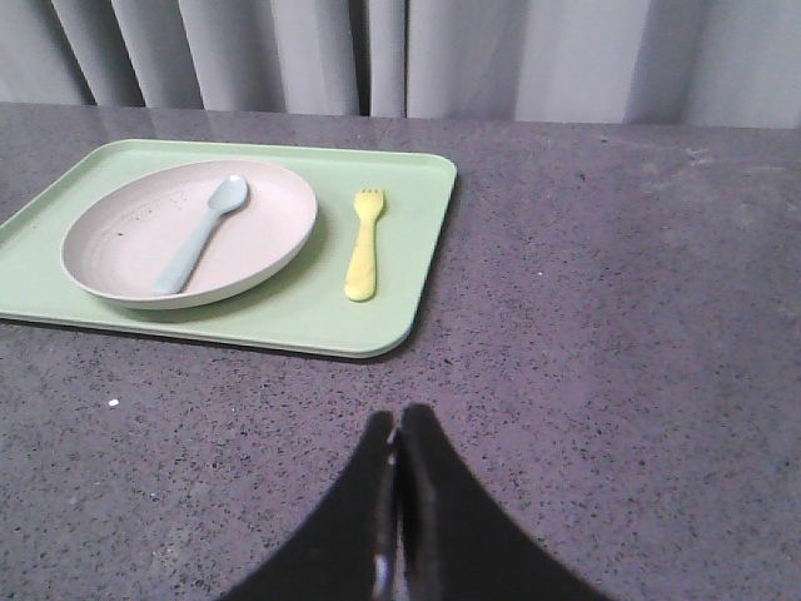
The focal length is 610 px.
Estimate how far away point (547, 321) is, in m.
0.418
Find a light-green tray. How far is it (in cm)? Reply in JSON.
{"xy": [298, 312], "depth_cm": 43.8}
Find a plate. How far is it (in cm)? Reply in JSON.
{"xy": [129, 234], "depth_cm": 52.4}
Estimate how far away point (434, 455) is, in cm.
9.3
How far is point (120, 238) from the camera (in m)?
0.519
